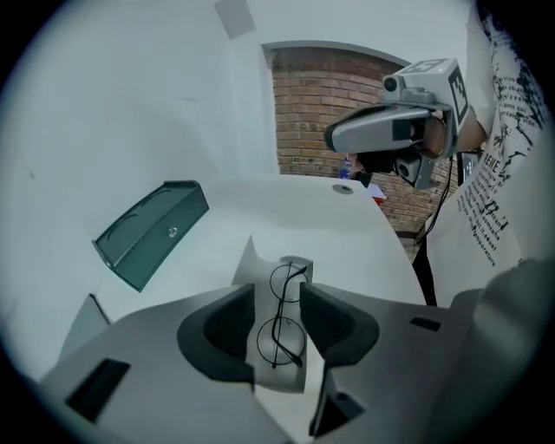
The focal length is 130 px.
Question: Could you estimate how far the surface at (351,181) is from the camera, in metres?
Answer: 0.448

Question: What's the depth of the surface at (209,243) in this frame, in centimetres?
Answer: 24.0

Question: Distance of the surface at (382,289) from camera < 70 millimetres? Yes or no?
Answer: No

